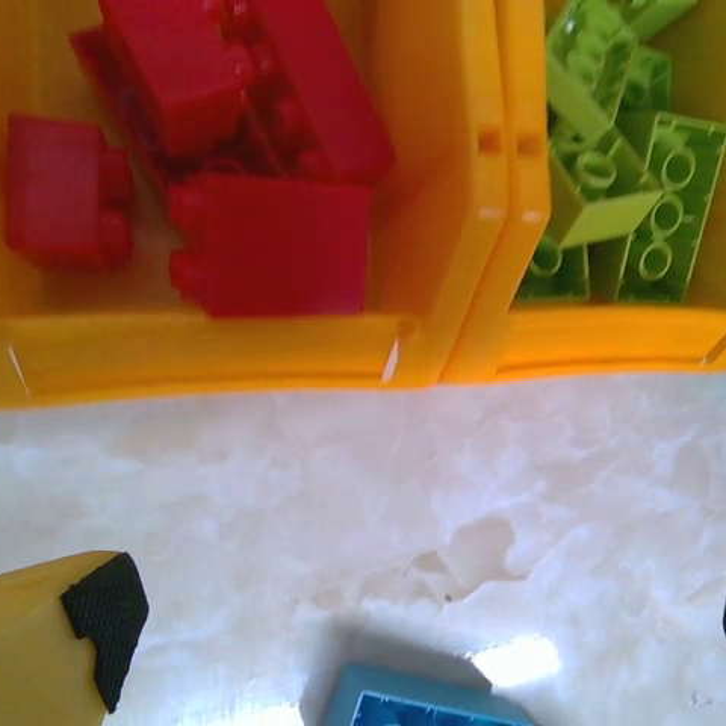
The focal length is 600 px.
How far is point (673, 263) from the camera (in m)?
0.22
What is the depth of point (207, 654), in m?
0.18
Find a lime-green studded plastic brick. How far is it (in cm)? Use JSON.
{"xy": [646, 265], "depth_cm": 21.5}
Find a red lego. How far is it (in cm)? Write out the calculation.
Location: (68, 182)
Edges: (68, 267), (72, 123)
Size in the image = √((72 - 68)² + (267 - 123)²) = 144 px
Actual size ≈ 3.6 cm
Distance = focal length × actual size / size in the image = 600 × 3.6 / 144 = 15.0 cm
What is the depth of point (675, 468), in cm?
25.0
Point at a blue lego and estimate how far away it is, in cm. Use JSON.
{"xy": [371, 696], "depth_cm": 18.4}
